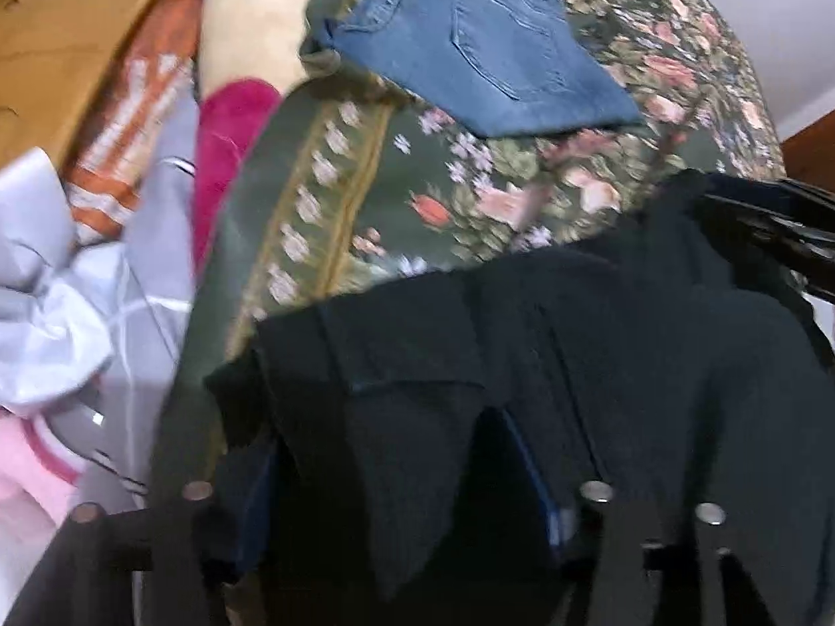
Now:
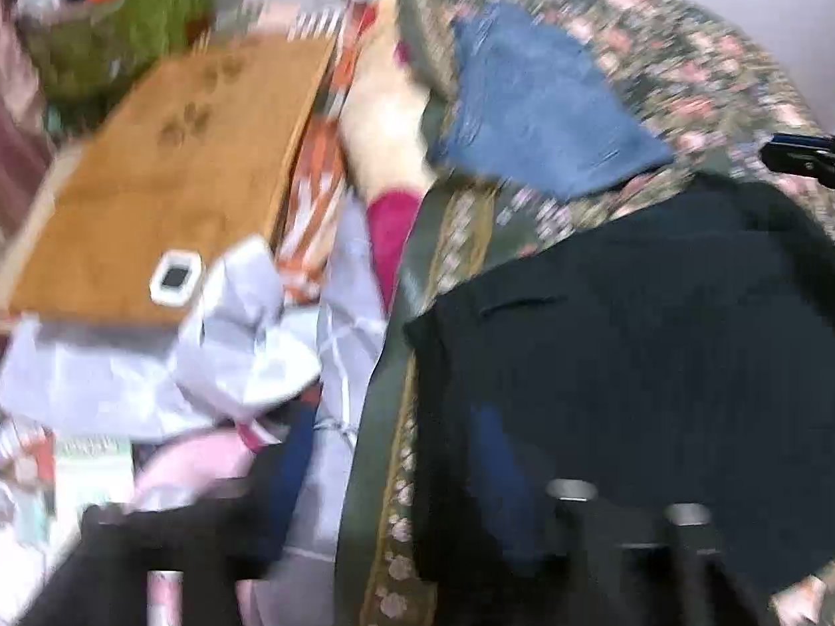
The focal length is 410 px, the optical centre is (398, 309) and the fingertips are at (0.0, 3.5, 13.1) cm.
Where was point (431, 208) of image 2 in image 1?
[292, 117]
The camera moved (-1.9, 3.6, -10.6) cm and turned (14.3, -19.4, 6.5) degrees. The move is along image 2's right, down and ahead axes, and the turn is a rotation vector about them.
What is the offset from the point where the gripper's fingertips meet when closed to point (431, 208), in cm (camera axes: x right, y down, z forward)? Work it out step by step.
Match in image 1: (292, 117)
Lens distortion: too large to triangulate
Estimated depth ≈ 29.2 cm
Right of the camera ≈ 2.5 cm
Down from the camera ≈ -7.4 cm
From the fingertips = (right, down, depth) − fingertips = (2.5, -7.4, 29.2) − (0.0, 3.5, 13.1) = (2.5, -10.9, 16.1) cm
Between the fingers? no
